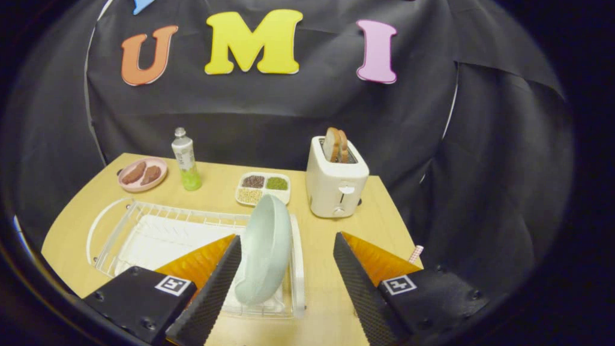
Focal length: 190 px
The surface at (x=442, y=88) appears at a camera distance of 62.4 cm.
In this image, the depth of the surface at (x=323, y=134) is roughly 74.1 cm.
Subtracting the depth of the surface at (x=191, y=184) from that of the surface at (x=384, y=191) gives 13.1 cm.
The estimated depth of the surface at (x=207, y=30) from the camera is 43.7 cm.
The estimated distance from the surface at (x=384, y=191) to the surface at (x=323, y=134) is 34.3 cm.
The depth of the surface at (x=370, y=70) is 59.6 cm.
